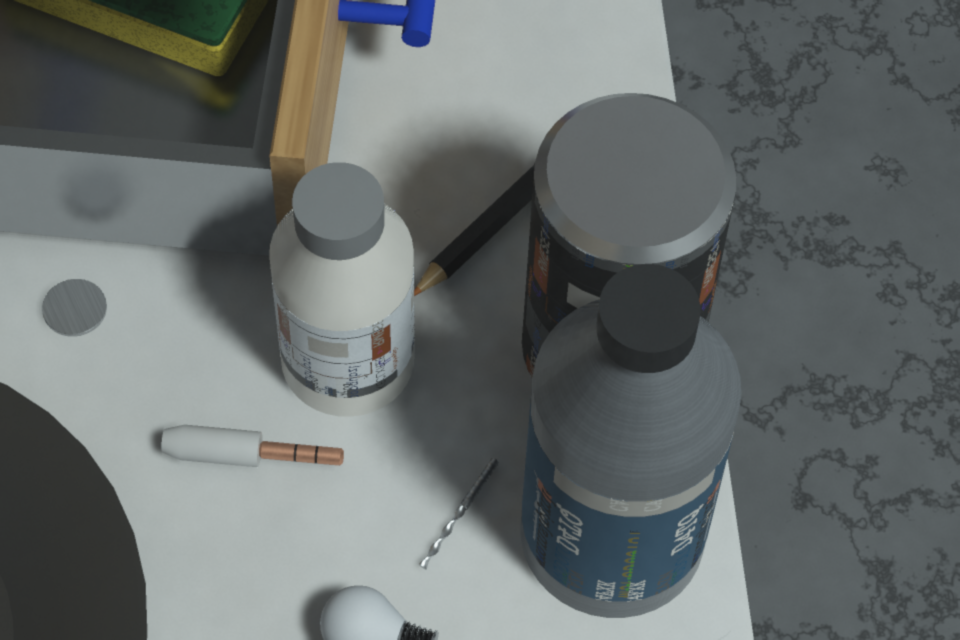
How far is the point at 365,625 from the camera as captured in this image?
80.2 centimetres

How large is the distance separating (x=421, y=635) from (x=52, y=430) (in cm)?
15.1

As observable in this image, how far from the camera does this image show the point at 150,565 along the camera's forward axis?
837 mm

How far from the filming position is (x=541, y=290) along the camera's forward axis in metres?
0.81

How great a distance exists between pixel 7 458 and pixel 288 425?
100 millimetres

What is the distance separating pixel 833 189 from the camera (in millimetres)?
1713

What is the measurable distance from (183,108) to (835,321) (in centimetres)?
83.0

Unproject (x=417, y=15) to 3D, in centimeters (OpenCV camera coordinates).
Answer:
(-2.3, -11.3, 89.2)

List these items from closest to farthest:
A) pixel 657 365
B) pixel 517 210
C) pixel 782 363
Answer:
pixel 657 365, pixel 517 210, pixel 782 363

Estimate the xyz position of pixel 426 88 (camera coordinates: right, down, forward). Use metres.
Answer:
(-0.021, -0.091, 0.937)

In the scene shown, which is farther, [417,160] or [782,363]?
[782,363]

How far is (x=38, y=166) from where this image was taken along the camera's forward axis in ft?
2.79

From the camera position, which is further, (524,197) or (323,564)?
(524,197)

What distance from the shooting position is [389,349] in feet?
2.74

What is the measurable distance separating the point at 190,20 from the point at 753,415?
797 mm

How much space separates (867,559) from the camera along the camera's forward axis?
1574mm

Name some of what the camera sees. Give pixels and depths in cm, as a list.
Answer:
- bottle (343,293): 79.6 cm

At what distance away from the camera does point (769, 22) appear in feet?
5.85
